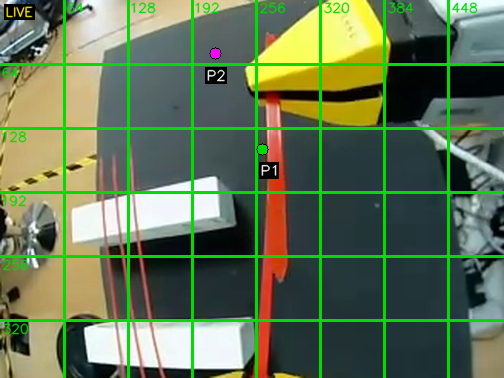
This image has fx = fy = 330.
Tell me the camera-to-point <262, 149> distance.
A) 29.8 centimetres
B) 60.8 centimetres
B
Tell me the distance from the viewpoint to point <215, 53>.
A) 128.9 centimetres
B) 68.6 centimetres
B
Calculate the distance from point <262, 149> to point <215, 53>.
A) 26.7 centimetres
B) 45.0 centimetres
A
